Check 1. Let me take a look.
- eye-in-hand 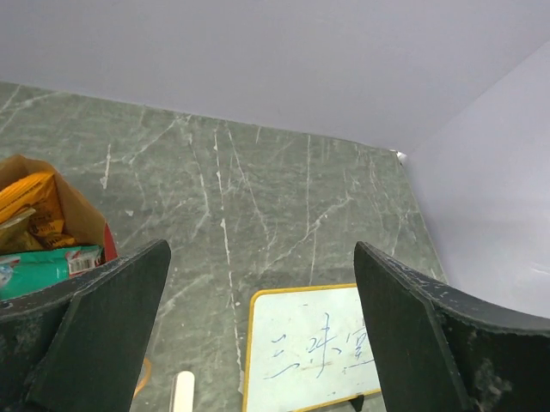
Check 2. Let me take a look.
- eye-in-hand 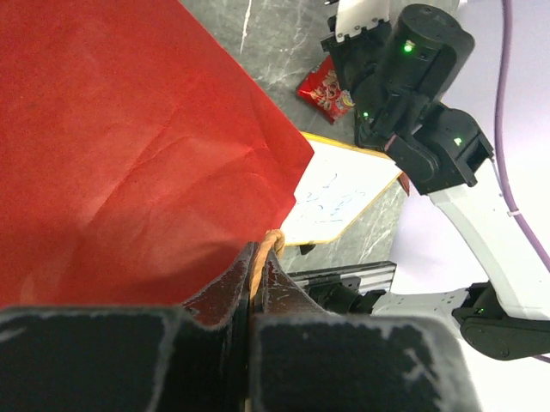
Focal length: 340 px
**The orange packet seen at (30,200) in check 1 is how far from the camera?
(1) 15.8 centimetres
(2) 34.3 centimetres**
(2) 34.3 centimetres

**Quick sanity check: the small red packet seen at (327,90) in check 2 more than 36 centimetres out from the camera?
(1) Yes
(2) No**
(1) Yes

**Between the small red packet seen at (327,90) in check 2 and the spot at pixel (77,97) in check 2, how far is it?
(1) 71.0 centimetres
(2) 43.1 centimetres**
(2) 43.1 centimetres

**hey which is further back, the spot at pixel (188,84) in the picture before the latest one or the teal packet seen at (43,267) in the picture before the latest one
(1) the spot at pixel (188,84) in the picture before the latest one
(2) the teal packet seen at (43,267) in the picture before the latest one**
(1) the spot at pixel (188,84) in the picture before the latest one

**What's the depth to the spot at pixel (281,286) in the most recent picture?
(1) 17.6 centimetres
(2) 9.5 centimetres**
(2) 9.5 centimetres

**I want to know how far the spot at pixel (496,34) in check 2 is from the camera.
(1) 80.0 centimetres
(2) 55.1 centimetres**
(1) 80.0 centimetres

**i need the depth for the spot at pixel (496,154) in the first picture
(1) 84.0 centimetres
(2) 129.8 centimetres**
(1) 84.0 centimetres

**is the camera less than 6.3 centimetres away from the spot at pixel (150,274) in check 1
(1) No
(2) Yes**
(1) No

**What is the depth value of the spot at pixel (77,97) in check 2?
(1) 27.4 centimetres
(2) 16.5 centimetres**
(2) 16.5 centimetres

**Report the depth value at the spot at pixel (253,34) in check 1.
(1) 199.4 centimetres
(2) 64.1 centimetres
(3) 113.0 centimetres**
(2) 64.1 centimetres

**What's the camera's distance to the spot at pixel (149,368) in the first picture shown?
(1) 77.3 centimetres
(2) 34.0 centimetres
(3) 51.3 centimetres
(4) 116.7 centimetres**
(3) 51.3 centimetres

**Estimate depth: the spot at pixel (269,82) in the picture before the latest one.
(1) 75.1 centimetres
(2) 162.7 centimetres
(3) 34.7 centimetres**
(1) 75.1 centimetres

